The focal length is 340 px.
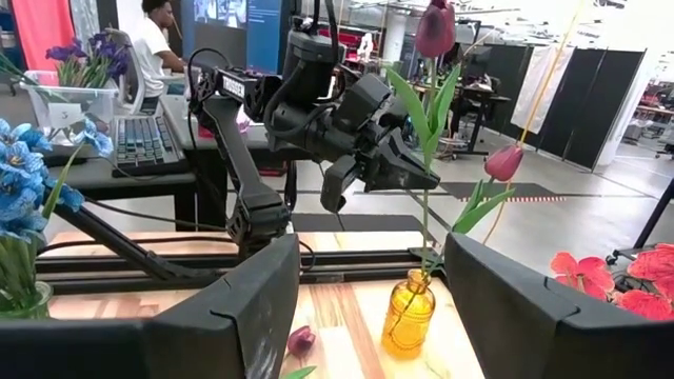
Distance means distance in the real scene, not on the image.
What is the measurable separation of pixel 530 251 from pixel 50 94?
9.834 ft

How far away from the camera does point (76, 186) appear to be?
27.08 inches

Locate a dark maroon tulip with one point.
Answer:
(434, 30)

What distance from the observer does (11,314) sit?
0.318m

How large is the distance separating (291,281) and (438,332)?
541 millimetres

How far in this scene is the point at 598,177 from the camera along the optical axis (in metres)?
4.947

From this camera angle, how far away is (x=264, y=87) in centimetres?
42.1

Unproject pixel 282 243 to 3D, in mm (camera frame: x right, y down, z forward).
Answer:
(-16, 15, 95)

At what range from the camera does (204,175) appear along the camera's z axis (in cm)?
83.6

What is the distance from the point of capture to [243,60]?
0.917 metres

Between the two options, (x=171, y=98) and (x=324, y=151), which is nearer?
(x=324, y=151)

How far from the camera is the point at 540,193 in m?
4.027

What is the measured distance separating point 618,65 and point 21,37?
6.711 metres

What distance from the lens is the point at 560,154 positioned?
5.308 meters

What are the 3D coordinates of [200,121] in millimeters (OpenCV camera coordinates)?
(-269, -134, 647)

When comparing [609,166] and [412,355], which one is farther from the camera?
[609,166]

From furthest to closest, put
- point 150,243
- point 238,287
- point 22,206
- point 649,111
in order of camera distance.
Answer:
1. point 649,111
2. point 150,243
3. point 22,206
4. point 238,287

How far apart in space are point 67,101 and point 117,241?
0.533m
